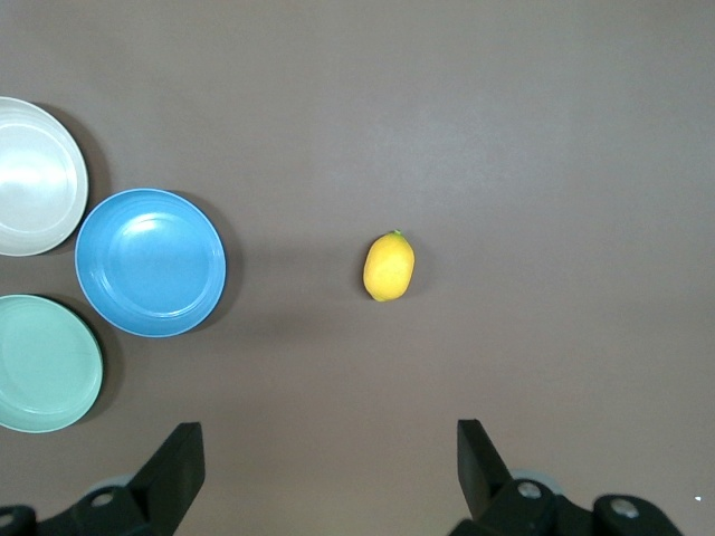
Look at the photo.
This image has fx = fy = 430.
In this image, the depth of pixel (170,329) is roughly 58.2 centimetres.
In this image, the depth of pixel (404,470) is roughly 63.8 centimetres.
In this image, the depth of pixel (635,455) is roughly 63.0 centimetres.
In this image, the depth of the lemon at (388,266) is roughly 51.0 centimetres.
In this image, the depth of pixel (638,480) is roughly 63.6 centimetres.
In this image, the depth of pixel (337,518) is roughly 65.1 centimetres.
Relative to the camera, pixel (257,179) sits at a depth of 57.5 centimetres.
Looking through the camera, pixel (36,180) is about 57.0 centimetres away.
